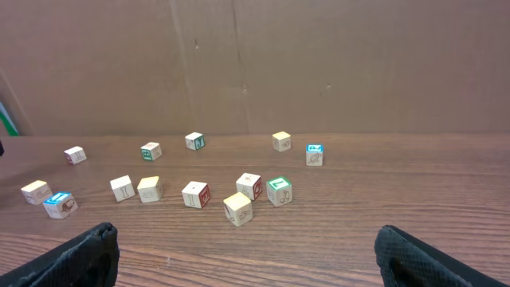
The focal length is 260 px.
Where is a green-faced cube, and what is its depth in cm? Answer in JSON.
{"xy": [279, 184], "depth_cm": 39.0}
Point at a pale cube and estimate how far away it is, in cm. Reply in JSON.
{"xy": [236, 203], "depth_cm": 36.1}
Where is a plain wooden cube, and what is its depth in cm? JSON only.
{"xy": [36, 191], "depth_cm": 45.6}
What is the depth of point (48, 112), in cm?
82.0
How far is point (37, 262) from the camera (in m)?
0.06
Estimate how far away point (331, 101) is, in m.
0.59
